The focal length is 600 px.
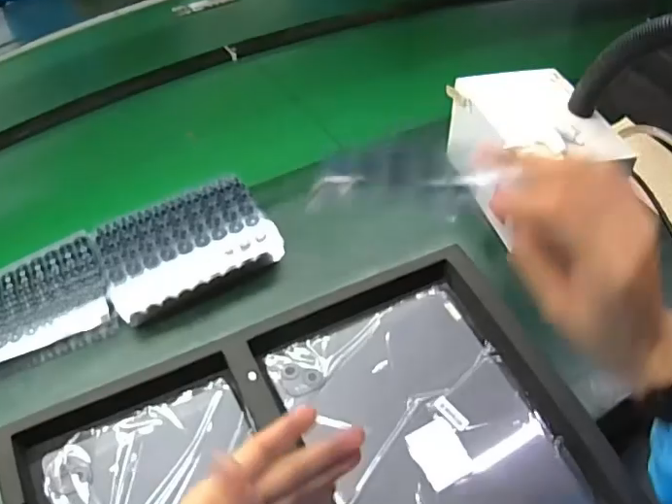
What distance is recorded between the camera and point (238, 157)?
0.690m

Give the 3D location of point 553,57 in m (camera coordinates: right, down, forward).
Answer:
(0.360, -0.326, 0.908)

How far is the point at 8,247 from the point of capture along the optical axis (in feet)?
2.027

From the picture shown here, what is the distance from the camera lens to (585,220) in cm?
25.4

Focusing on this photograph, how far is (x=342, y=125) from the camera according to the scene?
2.371ft

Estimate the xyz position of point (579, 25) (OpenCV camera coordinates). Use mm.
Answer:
(409, -386, 895)

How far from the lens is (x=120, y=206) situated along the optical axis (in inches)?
25.78

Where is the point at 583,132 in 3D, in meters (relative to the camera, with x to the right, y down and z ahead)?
(0.234, -0.116, 0.526)

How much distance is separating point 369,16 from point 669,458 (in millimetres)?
800

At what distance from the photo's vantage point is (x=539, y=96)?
562mm

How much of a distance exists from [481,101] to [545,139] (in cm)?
8.0

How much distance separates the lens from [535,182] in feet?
0.845

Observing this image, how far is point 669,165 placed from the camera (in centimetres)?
68.5

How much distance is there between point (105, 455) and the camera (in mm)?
409
